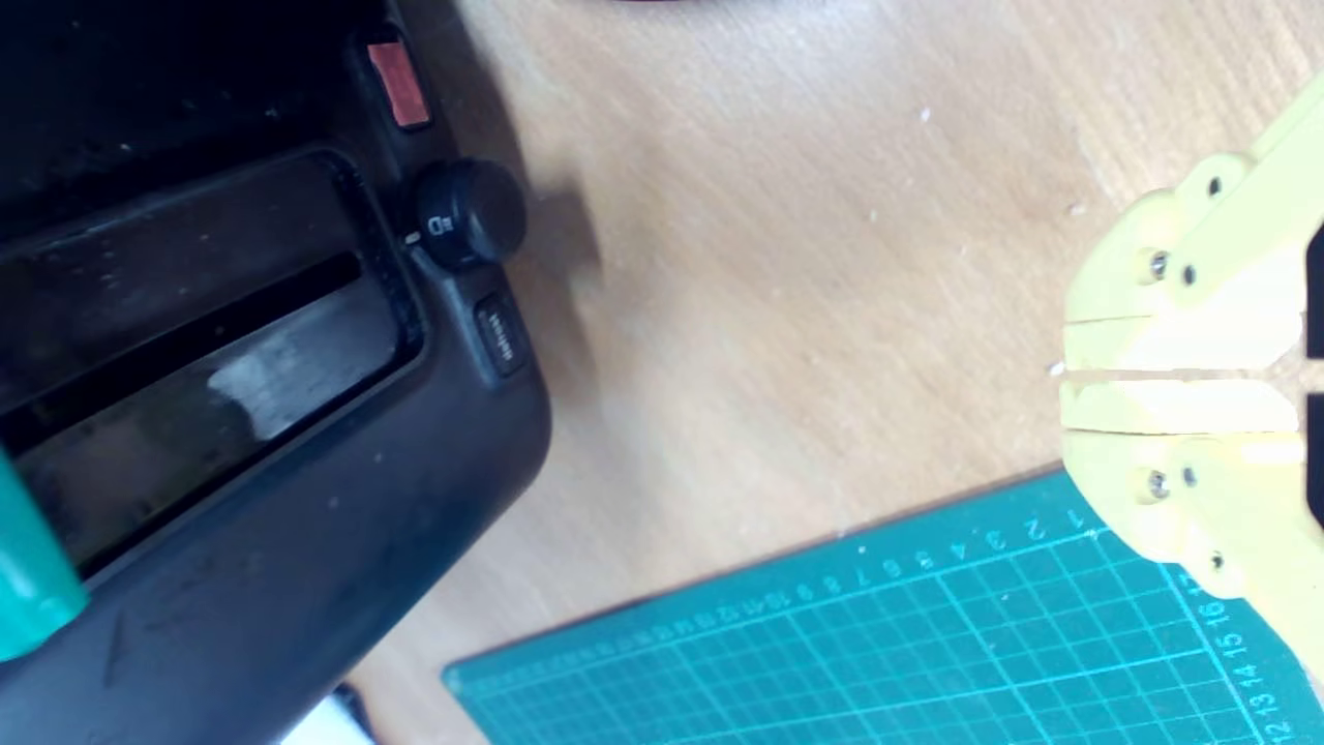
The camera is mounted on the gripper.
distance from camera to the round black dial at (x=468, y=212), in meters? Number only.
0.227
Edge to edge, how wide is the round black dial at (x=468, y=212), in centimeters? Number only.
3.4
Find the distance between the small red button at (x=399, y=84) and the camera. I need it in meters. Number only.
0.227
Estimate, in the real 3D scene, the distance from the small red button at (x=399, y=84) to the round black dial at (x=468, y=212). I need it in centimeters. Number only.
4.2
